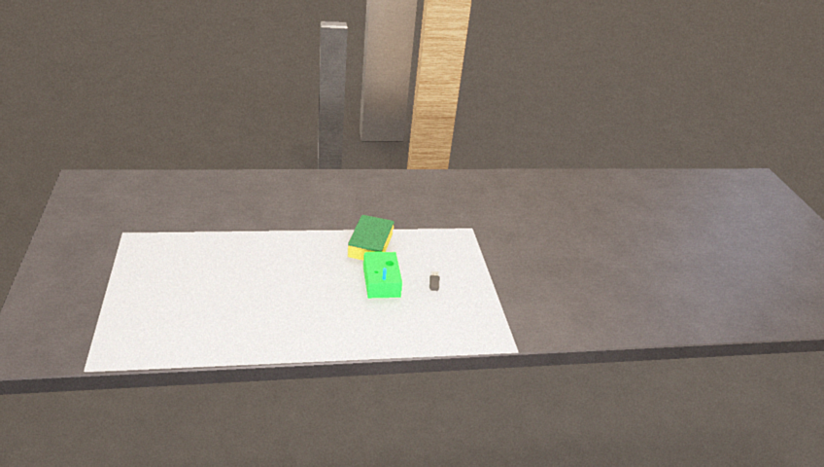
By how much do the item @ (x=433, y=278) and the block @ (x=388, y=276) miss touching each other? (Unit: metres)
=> 0.046
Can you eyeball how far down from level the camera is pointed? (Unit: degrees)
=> 35
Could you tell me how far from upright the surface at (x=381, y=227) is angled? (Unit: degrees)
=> 90
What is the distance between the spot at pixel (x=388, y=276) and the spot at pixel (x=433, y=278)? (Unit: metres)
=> 0.081
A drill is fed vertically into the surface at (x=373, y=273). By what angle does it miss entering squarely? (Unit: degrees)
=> 0
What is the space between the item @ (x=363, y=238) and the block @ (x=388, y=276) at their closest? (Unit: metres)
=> 0.005
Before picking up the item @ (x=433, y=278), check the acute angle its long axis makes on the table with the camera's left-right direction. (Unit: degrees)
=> 88
